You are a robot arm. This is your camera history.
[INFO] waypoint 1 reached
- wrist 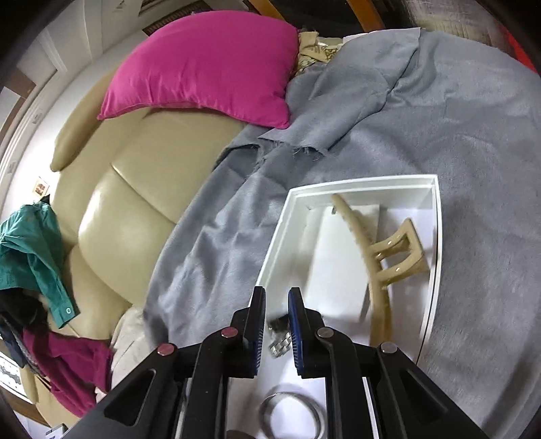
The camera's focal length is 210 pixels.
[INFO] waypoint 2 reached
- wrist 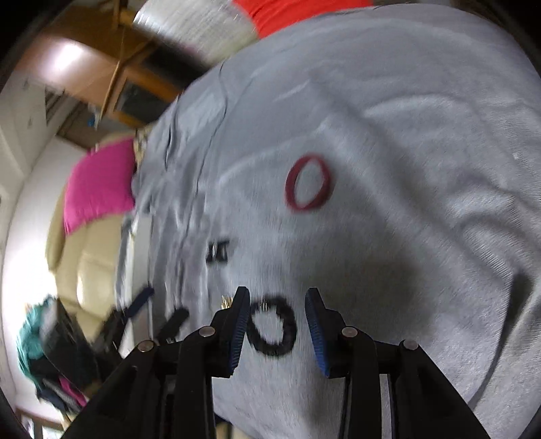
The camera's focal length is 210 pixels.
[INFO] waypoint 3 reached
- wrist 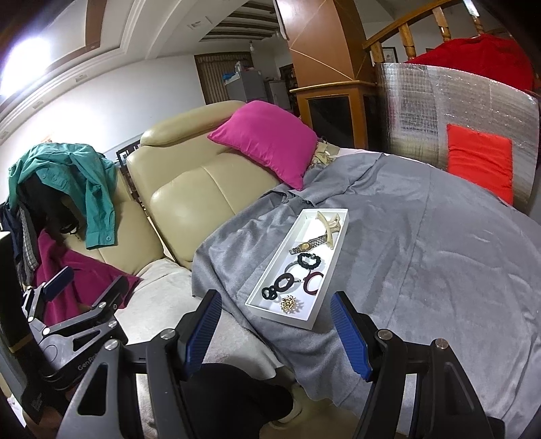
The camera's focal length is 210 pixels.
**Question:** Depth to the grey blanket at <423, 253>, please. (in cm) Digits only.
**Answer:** 41.3

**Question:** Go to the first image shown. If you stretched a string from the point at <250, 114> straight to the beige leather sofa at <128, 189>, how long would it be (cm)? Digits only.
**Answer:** 25.8

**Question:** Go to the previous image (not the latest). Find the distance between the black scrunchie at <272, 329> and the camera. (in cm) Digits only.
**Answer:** 16.5

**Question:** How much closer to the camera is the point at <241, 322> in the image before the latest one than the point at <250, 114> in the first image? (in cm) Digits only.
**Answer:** 18.6

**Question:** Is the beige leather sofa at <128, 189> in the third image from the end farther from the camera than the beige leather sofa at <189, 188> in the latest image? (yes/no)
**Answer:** No

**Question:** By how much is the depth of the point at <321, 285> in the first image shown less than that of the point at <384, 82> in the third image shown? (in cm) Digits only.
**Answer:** 60.8

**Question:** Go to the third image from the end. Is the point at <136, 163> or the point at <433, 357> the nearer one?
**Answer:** point at <433, 357>

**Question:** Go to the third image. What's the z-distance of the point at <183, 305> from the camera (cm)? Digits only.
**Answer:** 46.1

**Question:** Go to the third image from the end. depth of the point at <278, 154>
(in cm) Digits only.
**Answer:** 27.3

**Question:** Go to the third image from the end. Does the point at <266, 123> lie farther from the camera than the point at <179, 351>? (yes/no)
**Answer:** Yes

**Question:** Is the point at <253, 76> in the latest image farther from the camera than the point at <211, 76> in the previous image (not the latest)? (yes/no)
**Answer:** Yes

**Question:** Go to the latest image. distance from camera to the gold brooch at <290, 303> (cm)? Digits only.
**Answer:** 39.8

